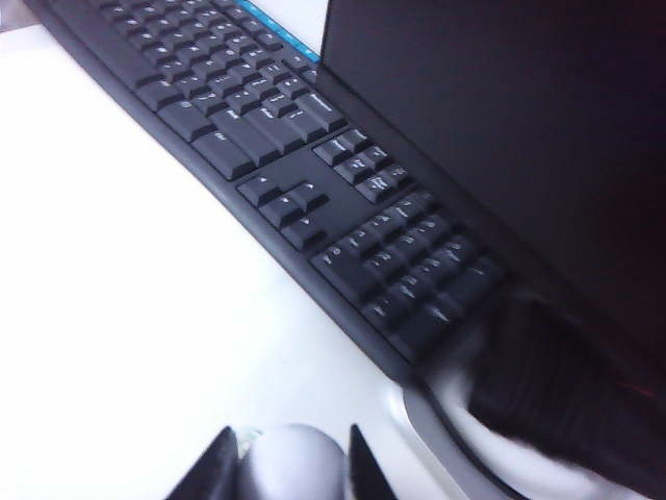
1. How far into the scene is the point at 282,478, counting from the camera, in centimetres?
9.4 cm
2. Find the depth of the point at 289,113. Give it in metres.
0.312 m
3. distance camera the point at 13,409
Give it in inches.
8.3 in
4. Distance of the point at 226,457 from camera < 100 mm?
Yes
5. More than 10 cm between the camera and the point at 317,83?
Yes
